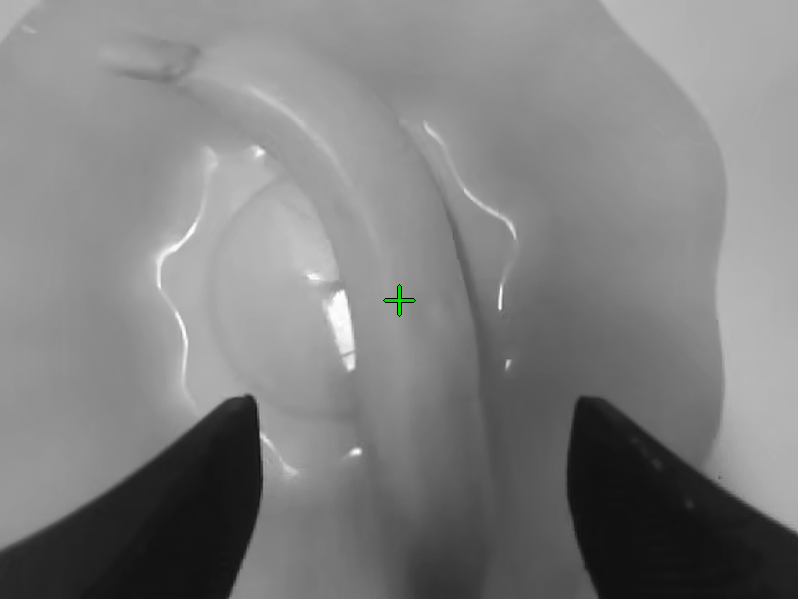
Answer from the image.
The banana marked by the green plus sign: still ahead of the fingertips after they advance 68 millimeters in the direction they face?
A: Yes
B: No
B: No
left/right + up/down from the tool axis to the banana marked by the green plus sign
left by 3 millimeters and up by 7 millimeters
